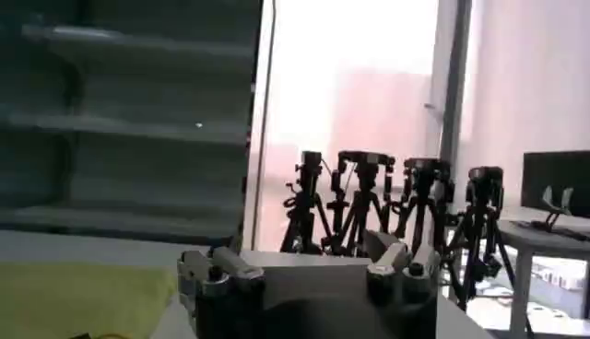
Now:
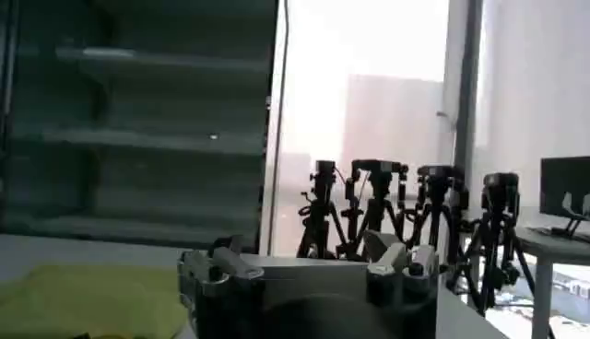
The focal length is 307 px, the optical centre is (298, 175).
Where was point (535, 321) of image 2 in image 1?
[513, 313]
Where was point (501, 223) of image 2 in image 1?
[485, 216]
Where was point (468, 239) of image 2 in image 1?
[452, 232]
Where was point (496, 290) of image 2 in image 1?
[477, 282]
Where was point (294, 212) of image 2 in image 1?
[279, 203]
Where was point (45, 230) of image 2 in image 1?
[12, 222]
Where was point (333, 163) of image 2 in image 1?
[319, 154]
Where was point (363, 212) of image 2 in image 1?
[349, 204]
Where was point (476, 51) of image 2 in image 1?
[464, 43]
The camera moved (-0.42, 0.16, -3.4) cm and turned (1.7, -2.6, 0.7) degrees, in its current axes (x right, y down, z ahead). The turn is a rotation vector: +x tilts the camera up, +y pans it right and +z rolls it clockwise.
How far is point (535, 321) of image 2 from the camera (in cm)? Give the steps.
Match in image 1: (513, 313)
Lens distortion: small
With the camera's turn undone = (513, 313) rotated by (-1.7, 2.6, -0.7) degrees = (540, 326)
Shift in x = 540 - 535 = 5 px, too small to triangulate
Depth by eye ~ 120.1 cm
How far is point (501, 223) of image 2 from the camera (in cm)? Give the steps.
Match in image 1: (485, 216)
Lens distortion: small
With the camera's turn undone = (485, 216) rotated by (-1.7, 2.6, -0.7) degrees = (506, 224)
Shift in x = 506 - 501 = 5 px, too small to triangulate
Depth by eye ~ 129.8 cm
